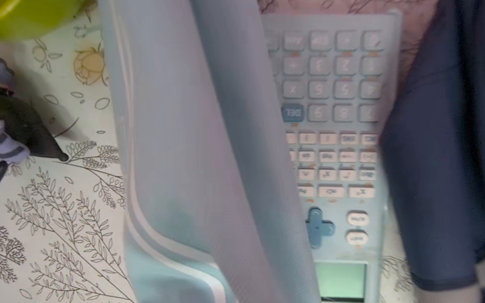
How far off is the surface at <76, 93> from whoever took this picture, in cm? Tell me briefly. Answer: 20.0 centimetres or so.
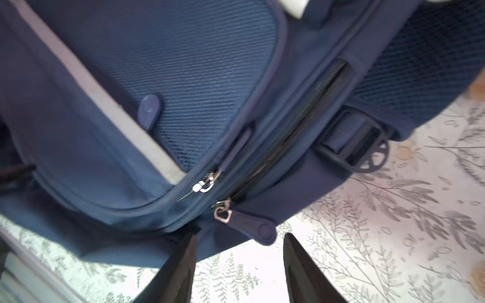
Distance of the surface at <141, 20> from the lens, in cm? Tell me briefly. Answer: Maybe 10.5 centimetres.
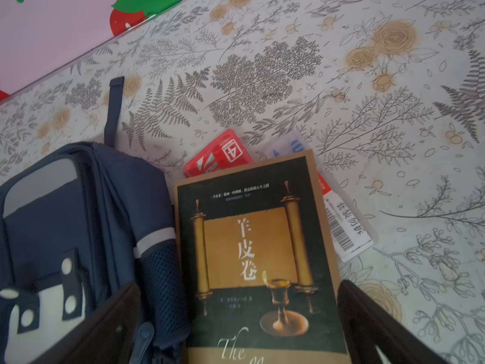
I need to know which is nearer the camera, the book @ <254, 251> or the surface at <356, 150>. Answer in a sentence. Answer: It looks like the book @ <254, 251> is nearer.
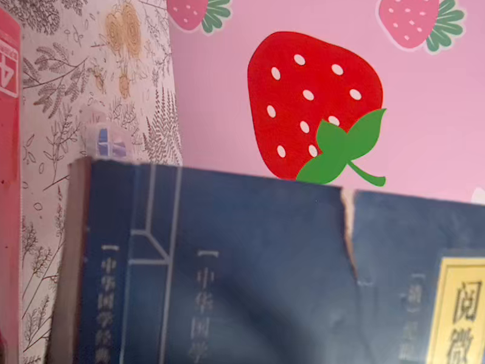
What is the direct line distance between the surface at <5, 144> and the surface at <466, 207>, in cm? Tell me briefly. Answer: About 18.9 centimetres.
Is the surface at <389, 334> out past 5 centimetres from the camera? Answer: Yes
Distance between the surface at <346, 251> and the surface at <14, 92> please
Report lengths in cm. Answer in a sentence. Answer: It comes to 18.0 centimetres.
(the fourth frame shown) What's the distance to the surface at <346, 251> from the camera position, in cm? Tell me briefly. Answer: Roughly 9.4 centimetres from the viewpoint.
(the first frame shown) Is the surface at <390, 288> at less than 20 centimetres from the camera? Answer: Yes
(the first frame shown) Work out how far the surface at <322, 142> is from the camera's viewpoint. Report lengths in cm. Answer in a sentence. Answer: It's 16.1 centimetres away.
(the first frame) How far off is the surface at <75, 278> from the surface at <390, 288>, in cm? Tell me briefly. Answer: About 20.6 centimetres, straight-line.
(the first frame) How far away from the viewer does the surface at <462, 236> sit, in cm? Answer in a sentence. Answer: Its depth is about 10.9 centimetres.
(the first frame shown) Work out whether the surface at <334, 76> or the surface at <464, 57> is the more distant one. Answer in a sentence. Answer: It would be the surface at <334, 76>.
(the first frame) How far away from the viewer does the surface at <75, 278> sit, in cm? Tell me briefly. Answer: Close to 20.6 centimetres.
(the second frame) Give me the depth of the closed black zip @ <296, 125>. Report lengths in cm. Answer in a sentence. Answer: That's 8.7 centimetres.
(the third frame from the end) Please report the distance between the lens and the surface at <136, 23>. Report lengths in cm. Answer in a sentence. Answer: It's roughly 10.6 centimetres from the lens.
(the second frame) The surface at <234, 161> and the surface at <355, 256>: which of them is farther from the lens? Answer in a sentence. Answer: The surface at <355, 256> is the more distant one.
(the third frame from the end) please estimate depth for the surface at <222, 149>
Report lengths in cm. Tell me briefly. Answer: Close to 8.8 centimetres.
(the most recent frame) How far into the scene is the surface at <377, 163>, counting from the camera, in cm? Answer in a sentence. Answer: It's about 53.8 centimetres away.
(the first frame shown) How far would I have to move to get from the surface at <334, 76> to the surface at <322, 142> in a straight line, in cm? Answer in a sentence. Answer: That's roughly 3.3 centimetres.
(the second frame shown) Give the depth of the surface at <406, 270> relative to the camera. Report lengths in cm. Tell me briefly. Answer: Close to 13.7 centimetres.
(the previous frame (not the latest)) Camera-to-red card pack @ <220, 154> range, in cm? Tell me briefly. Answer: Maybe 23.9 centimetres.
